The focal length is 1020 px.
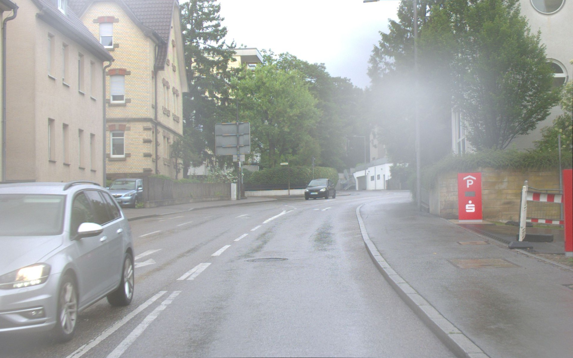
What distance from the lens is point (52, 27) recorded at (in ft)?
117

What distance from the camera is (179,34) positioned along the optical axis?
200ft

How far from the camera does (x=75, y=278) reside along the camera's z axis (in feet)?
30.7

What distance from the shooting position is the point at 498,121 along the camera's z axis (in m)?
33.5

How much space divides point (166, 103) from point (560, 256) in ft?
143

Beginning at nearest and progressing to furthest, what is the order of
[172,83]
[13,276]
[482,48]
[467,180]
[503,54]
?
1. [13,276]
2. [467,180]
3. [503,54]
4. [482,48]
5. [172,83]

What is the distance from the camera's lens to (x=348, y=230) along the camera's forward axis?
27.3m

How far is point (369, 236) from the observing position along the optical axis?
24.6m

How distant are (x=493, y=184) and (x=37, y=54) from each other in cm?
1585

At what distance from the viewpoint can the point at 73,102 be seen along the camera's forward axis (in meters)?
38.2

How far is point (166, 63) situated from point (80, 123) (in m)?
19.9

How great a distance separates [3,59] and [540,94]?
16962 millimetres

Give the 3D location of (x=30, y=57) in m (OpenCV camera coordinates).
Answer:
(-8.62, -3.97, 34.71)

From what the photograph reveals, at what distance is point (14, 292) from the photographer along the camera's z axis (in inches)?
350

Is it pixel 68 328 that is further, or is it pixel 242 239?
pixel 242 239

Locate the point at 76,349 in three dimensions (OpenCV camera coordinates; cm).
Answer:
(-186, 154, 911)

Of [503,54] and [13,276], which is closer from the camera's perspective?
[13,276]

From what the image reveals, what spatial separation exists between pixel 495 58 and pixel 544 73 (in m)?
1.72

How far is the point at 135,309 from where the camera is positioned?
38.7 feet

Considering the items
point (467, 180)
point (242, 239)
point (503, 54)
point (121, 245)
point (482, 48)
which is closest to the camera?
point (121, 245)

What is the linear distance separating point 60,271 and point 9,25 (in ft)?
76.5

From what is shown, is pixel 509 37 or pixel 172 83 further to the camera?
pixel 172 83

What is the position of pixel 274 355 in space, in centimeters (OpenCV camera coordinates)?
(-8, 143, 815)
